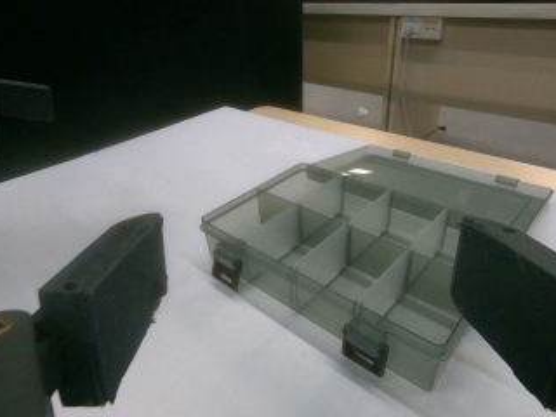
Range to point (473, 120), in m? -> 2.040m
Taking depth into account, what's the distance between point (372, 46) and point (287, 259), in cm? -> 163.8cm
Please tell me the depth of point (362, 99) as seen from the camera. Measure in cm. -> 243.5cm
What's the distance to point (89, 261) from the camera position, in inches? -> 2.7in
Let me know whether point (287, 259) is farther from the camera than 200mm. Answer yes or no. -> yes
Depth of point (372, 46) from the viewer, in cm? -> 169.5cm
